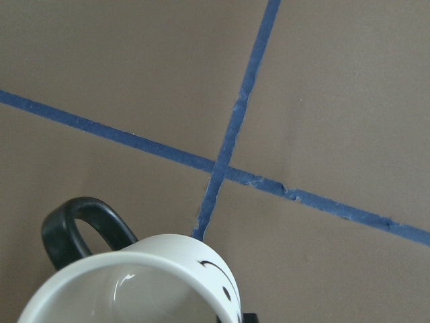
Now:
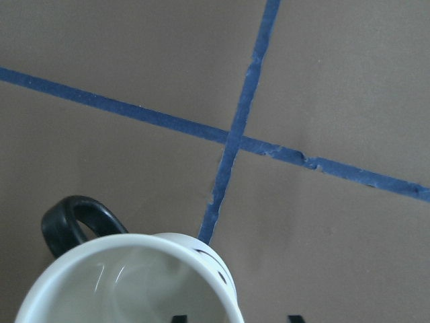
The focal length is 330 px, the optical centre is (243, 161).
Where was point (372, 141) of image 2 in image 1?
[348, 176]
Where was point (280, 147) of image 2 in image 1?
[262, 178]
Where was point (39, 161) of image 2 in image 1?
[34, 182]
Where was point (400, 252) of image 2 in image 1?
[371, 281]
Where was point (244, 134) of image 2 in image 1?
[229, 164]
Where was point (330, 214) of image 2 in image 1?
[306, 244]
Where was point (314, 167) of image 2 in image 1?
[293, 199]
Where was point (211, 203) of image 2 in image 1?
[197, 228]
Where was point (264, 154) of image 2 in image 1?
[247, 184]
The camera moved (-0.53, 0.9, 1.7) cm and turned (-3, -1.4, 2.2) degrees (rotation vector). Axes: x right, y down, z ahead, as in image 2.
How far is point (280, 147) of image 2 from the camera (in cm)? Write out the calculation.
Same point in image 1: (262, 178)
Lens distortion: small
With the camera's turn undone = (262, 178) rotated by (3, 1.4, -2.2) degrees = (270, 160)
Disparity in y = 160 - 147 = 13 px
Pixels from centre = 160 - 161 = -1 px
Depth = (focal length × move down - pixels from centre × move ahead) / disparity = (330 × 0.9 - (-1) × 1.7) / 13 = (297 - (-1.7)) / 13 = 298.7 / 13 = 23.0 cm
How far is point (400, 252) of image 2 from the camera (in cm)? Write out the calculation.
Same point in image 1: (371, 281)
Lens distortion: small
With the camera's turn undone = (371, 281) rotated by (3, 1.4, -2.2) degrees = (382, 258)
Disparity in x = 382 - 400 = -18 px
Pixels from centre = 382 - 243 = 139 px
Depth = (focal length × move right - pixels from centre × move ahead) / disparity = (330 × (-0.53) - 139 × 1.7) / (-18) = (-174.9 - 236.3) / (-18) = -411.2 / (-18) = 22.8 cm
